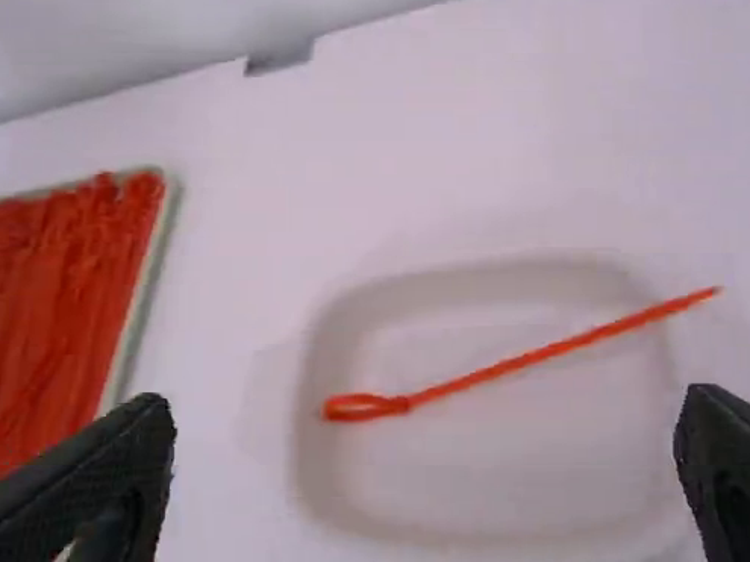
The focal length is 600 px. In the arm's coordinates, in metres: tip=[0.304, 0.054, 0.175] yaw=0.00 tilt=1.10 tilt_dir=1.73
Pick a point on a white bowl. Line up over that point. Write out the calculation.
White bowl: at (332, 479)
Going straight down, the gripper lands at: (569, 551)
Error right in the picture ≈ -0.112 m
Error up in the picture ≈ 0.035 m
Picture right, in the arm's axes = (cos(yaw), sin(yaw)) = (cos(0.00), sin(0.00)) = (1.000, 0.000)
Picture up, in the arm's axes = (-sin(yaw), cos(yaw)) = (0.000, 1.000)
Move = error right * picture right + error up * picture up = -0.112 * (1.000, 0.000) + 0.035 * (0.000, 1.000) = (-0.112, 0.035) m
Goal = tip + move = (0.304, 0.054) + (-0.112, 0.035) = (0.192, 0.089) m
Distance to move = sqrt((-0.112)^2 + 0.035^2) = 0.117 m
Lined up before moving (within 0.02 m)? 0.117 >= 0.02, so no
